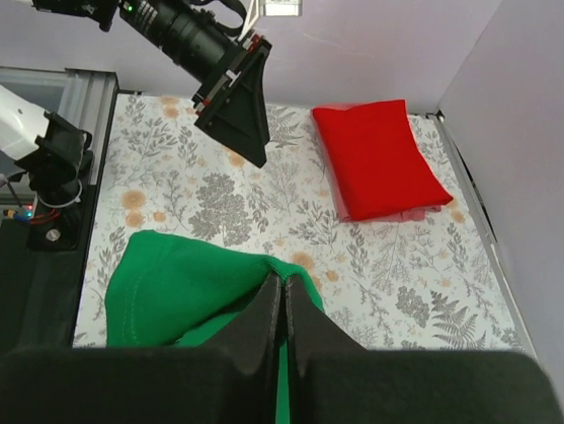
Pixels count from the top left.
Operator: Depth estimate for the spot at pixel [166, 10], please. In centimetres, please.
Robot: About 38.6 cm.
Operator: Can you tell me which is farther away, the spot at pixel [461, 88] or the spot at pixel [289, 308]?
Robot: The spot at pixel [461, 88].
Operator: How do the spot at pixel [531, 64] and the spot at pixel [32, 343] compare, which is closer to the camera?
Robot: The spot at pixel [32, 343].
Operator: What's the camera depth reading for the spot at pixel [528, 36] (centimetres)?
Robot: About 72.1 cm.
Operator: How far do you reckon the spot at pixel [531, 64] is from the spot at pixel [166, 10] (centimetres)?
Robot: About 65.3 cm.
